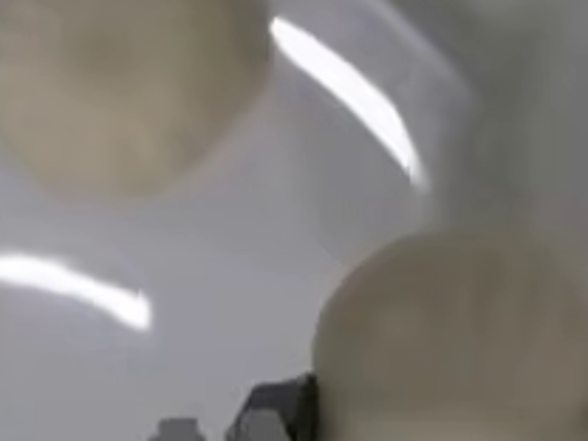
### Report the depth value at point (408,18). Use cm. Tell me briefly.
From the lens, point (408,18) is about 35.6 cm away.

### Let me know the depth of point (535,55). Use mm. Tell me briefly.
The distance from the camera to point (535,55) is 358 mm.

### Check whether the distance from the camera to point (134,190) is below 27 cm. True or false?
False.

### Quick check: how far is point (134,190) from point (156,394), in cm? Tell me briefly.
Measured in 3D, the distance from point (134,190) to point (156,394) is 7.8 cm.

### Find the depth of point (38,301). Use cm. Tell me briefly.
From the viewpoint of this photo, point (38,301) is 35.9 cm away.

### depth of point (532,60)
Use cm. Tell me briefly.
From the viewpoint of this photo, point (532,60) is 35.9 cm away.

